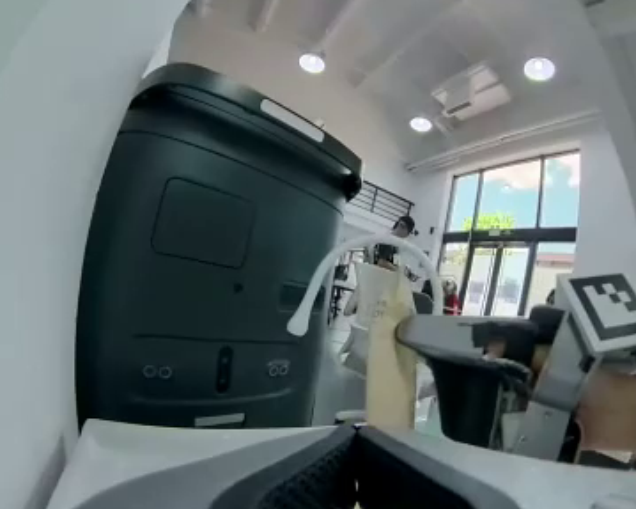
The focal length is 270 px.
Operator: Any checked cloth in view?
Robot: no
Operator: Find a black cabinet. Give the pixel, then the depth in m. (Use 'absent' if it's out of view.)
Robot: column 215, row 281, 0.447 m
